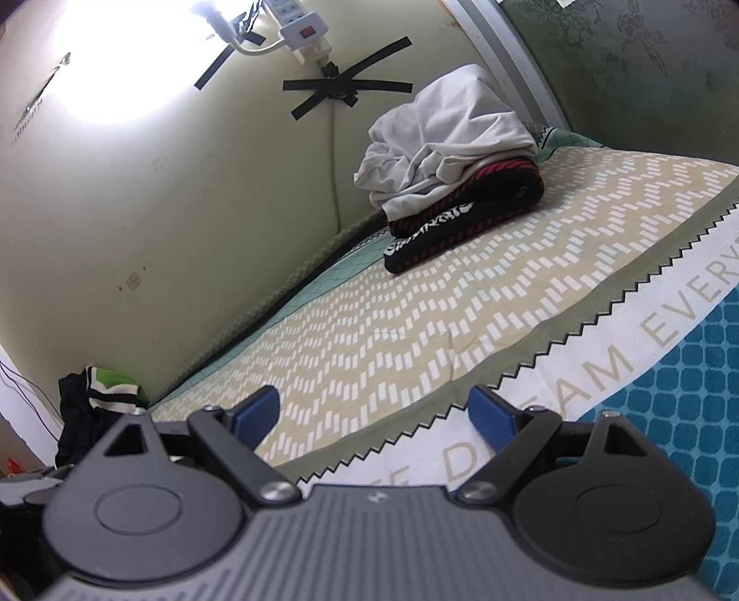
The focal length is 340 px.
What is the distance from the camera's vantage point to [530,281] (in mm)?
198

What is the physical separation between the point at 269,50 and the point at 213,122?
0.505 ft

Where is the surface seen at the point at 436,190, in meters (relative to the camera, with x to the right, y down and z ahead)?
(0.055, -0.116, 0.311)

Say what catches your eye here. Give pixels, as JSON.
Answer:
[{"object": "cable", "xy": [333, 157]}]

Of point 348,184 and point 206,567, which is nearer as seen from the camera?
point 206,567

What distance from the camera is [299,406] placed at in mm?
247

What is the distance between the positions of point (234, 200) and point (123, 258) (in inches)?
9.84

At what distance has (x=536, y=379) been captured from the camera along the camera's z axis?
143 millimetres

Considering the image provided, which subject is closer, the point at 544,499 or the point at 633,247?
the point at 544,499

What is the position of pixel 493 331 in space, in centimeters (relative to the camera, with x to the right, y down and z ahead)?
(6.5, 1.1, 18.6)

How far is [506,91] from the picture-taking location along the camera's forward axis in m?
0.490

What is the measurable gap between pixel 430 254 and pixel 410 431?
197 millimetres

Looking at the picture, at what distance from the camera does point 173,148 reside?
0.449 meters

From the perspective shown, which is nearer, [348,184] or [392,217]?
[392,217]

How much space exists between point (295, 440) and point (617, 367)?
0.635 ft

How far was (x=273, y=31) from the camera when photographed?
404mm

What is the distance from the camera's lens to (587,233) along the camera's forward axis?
197mm

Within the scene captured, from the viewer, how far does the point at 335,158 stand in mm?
508
